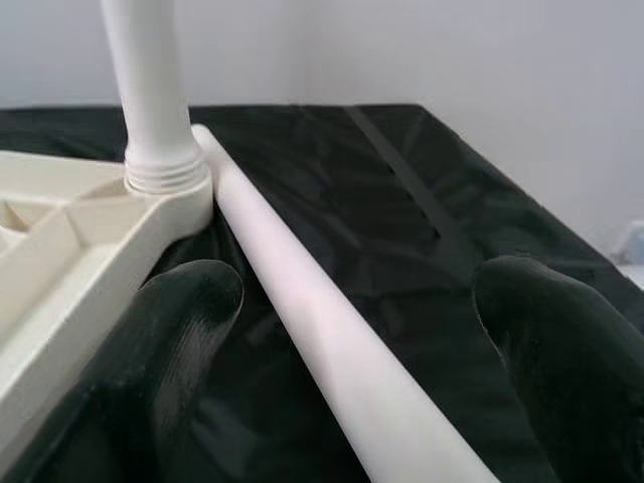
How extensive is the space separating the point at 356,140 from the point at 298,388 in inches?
12.18

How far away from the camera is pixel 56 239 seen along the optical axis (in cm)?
21.9

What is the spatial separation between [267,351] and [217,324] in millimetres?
110

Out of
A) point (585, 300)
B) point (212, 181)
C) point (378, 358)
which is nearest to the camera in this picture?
point (585, 300)

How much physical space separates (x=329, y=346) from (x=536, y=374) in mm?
91

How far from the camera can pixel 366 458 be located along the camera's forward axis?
0.131 meters

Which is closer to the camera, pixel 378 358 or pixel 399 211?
pixel 378 358

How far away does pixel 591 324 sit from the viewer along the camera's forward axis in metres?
0.069

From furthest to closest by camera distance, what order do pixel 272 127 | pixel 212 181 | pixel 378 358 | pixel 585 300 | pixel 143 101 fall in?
pixel 272 127 → pixel 212 181 → pixel 143 101 → pixel 378 358 → pixel 585 300

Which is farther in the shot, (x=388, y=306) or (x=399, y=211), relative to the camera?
(x=399, y=211)

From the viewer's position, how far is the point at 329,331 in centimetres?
16.0

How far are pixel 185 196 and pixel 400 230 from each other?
0.483 feet

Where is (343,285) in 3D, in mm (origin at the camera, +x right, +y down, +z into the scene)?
(12, 28, 236)

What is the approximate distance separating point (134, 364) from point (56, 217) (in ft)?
0.658

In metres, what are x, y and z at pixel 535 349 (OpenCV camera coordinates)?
(0.039, 0.021, 0.075)

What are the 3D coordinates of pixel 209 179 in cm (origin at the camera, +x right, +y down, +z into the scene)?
(-7.1, -3.6, 25.7)

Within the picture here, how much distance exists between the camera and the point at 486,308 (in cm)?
9.2

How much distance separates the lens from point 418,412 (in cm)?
13.3

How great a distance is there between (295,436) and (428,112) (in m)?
0.427

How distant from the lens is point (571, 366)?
67 mm

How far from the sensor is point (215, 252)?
251mm

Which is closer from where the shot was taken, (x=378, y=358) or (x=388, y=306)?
(x=378, y=358)

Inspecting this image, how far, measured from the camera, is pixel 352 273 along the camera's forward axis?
0.245 meters
